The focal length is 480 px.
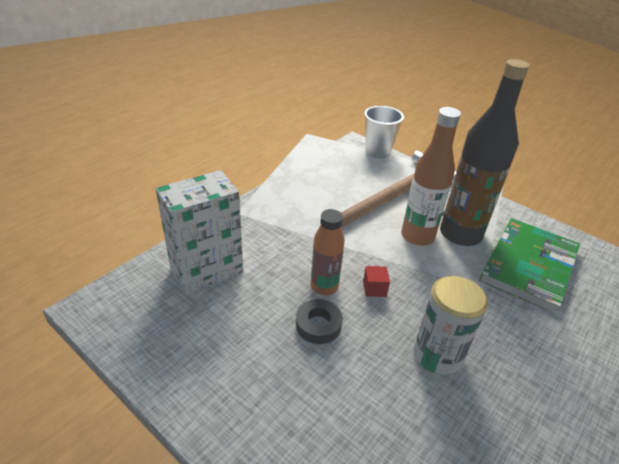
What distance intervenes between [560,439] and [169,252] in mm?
565

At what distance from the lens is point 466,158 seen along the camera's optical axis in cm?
74.6

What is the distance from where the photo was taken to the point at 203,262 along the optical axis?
0.693 meters

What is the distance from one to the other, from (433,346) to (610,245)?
463 millimetres

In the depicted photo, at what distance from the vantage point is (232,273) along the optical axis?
73.9cm

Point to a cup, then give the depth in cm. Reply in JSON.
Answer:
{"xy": [381, 132], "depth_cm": 98.2}

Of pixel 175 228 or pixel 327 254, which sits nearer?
pixel 175 228

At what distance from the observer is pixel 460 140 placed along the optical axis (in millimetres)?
2536

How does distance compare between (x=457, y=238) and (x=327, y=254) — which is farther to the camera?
(x=457, y=238)

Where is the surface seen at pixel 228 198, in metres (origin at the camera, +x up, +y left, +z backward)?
(0.045, 0.109, -0.649)

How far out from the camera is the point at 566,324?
0.707m

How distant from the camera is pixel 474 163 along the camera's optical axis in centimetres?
73.4

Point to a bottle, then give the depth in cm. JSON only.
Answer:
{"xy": [327, 253], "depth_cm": 67.0}

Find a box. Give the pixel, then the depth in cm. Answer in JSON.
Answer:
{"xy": [202, 229], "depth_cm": 65.6}

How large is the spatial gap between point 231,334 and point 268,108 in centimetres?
221.3

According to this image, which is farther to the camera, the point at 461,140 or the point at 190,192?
the point at 461,140

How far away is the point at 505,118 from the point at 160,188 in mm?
493

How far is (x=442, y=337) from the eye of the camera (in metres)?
0.582

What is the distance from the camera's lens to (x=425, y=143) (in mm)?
2496

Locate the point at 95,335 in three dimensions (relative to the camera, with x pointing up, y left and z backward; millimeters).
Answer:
(-140, 288, -646)
